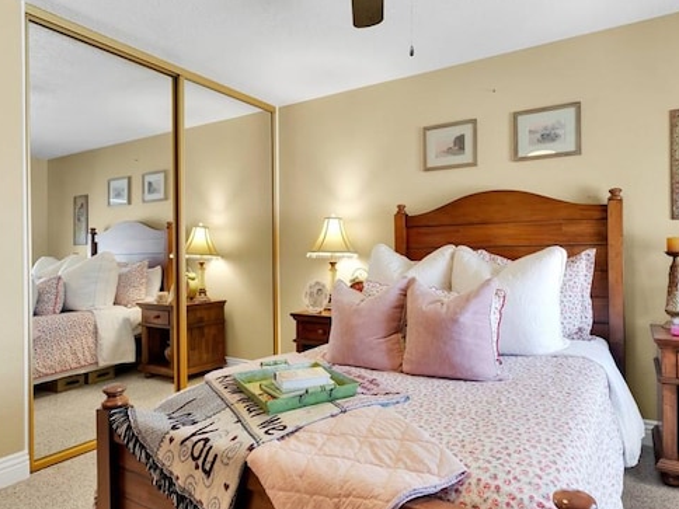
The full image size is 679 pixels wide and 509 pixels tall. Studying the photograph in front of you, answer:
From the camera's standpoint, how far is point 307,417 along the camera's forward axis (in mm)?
1246

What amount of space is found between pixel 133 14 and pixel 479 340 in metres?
2.60

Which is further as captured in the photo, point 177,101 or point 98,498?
point 177,101

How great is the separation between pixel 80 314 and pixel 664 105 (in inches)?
146

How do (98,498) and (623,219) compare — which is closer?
(98,498)

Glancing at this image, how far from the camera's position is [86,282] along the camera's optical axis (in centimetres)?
282

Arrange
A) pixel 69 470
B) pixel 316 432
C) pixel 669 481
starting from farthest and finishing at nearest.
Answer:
1. pixel 69 470
2. pixel 669 481
3. pixel 316 432

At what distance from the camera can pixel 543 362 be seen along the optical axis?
1869 millimetres

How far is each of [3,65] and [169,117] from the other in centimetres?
101

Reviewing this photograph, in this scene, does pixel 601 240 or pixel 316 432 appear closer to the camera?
pixel 316 432

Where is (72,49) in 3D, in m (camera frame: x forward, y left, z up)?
(2.73, 1.59, 1.22)

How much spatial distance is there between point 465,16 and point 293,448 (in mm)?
2507

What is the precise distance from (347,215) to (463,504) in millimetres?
2904

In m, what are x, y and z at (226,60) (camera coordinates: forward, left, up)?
(3.19, 0.80, 1.38)

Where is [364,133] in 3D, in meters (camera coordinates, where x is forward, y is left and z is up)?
(3.55, -0.21, 0.98)

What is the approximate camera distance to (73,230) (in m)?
2.76

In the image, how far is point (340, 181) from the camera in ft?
12.1

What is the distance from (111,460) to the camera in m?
1.42

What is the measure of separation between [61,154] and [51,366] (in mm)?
1258

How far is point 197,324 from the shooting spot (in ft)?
11.3

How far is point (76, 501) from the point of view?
6.90 feet

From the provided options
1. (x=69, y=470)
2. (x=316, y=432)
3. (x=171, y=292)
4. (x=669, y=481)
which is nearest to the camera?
(x=316, y=432)

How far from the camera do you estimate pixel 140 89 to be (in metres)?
3.16
